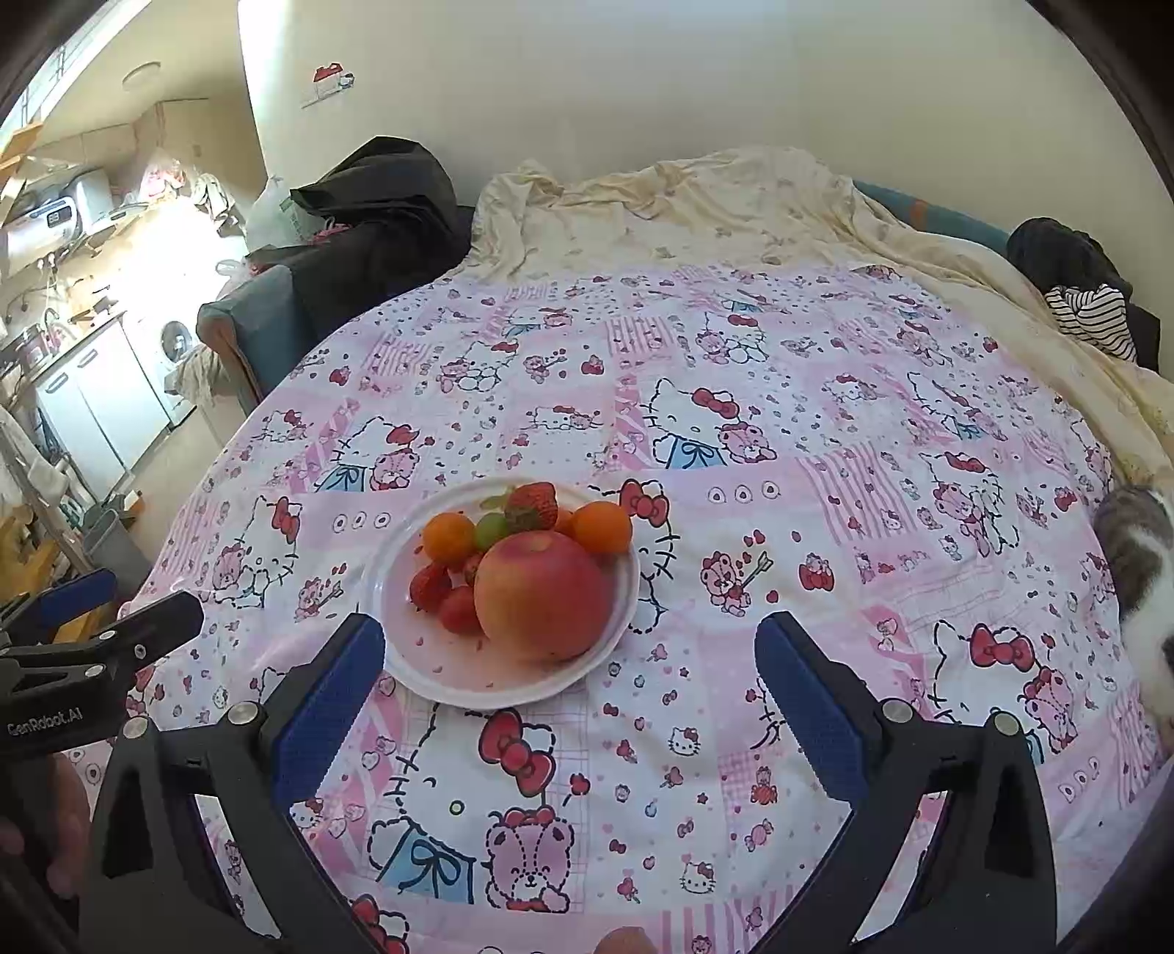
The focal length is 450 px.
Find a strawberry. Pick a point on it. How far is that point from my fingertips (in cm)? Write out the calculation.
Where the fingertips would meet: at (572, 612), depth: about 12.9 cm
Strawberry: at (532, 508), depth: about 28.6 cm
Ahead = object depth - fingertip depth = 28.6 - 12.9 = 15.7 cm
Right of the fingertips: about -2.4 cm
Down from the fingertips: about -2.4 cm
Total distance = sqrt(ahead^2 + right^2 + down^2) = sqrt(15.7^2 + (-2.4)^2 + (-2.4)^2) = 16.1 cm
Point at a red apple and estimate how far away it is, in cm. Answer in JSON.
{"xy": [544, 597], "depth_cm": 24.0}
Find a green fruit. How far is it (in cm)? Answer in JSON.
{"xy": [491, 528], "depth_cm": 30.5}
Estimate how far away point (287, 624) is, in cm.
29.7
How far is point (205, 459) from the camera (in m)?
1.570
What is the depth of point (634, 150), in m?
1.217
